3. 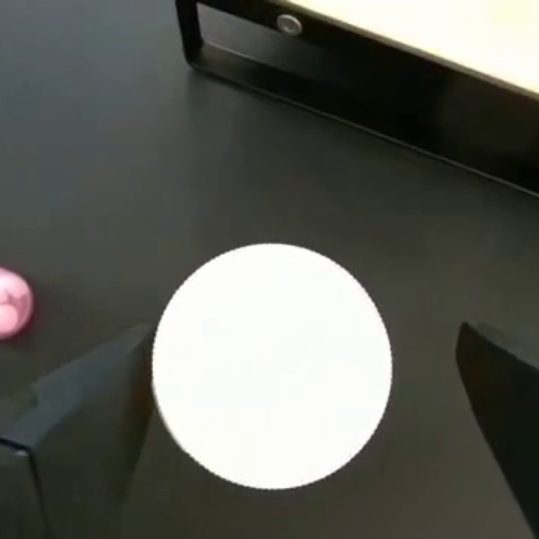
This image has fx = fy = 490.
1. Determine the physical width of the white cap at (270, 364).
Approx. 0.042 m.
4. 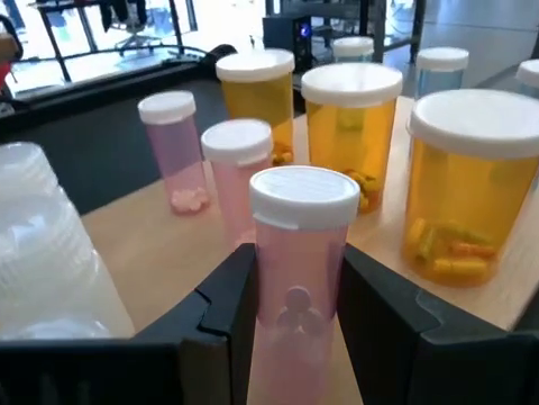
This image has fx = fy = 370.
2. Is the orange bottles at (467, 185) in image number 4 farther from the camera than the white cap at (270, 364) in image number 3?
Yes.
